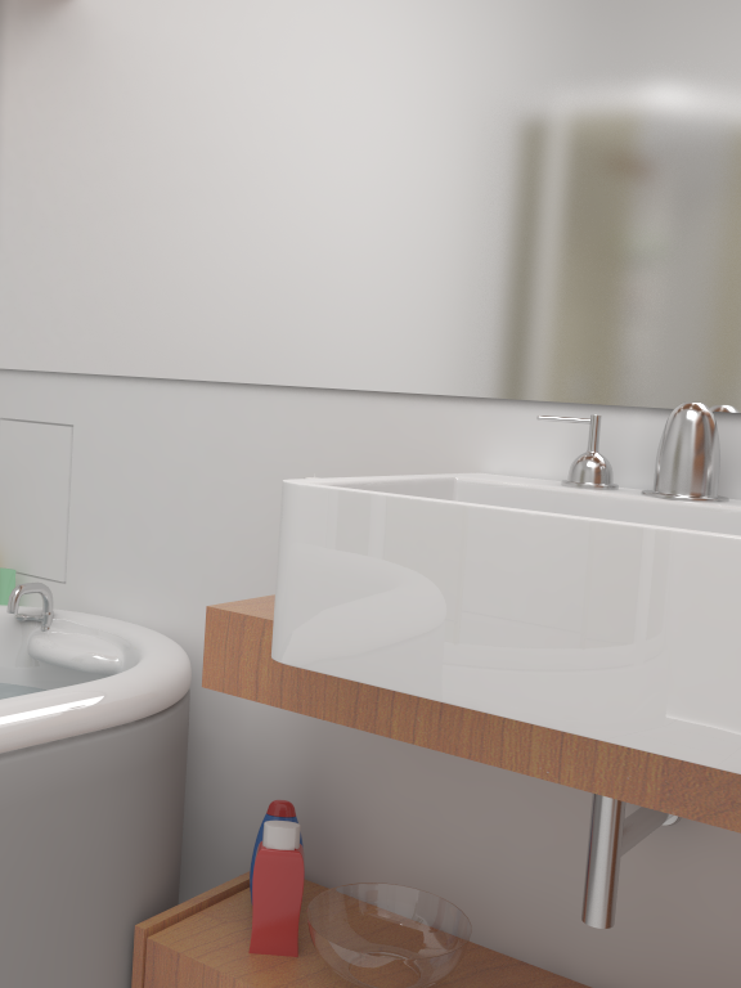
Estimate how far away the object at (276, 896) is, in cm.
176.7
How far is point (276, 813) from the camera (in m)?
1.890
